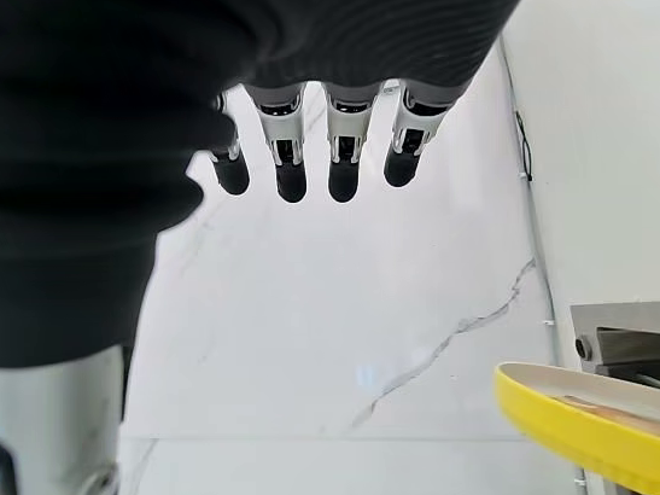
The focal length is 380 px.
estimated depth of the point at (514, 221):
24 inches
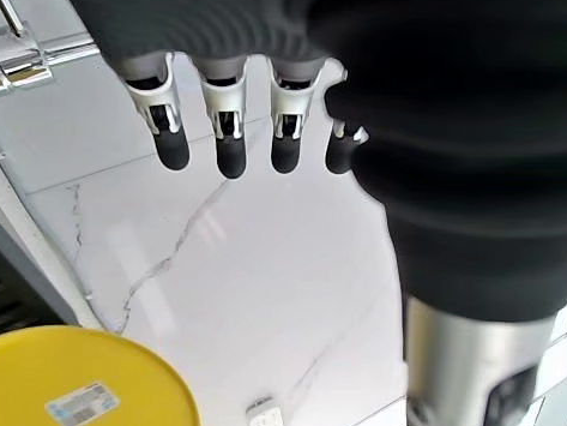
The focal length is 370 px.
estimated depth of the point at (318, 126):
24 inches
